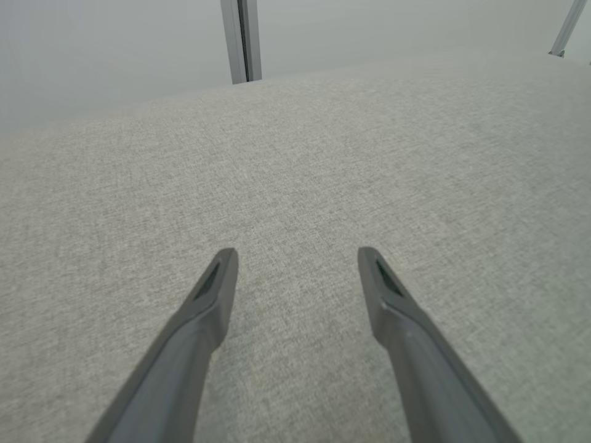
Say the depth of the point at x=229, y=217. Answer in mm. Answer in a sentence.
The camera sees the point at x=229, y=217 at a depth of 152mm.
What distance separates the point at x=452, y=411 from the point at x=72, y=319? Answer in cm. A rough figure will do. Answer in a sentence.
In the real scene, the point at x=452, y=411 and the point at x=72, y=319 are separated by 13cm, point to point.
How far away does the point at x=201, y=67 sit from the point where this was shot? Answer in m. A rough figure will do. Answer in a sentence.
The distance from the camera to the point at x=201, y=67 is 0.56m.
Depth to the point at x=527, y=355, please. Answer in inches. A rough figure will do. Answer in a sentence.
In this image, the depth of the point at x=527, y=355 is roughly 4in.
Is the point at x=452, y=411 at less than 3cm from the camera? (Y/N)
N
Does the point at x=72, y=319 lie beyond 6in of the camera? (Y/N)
N
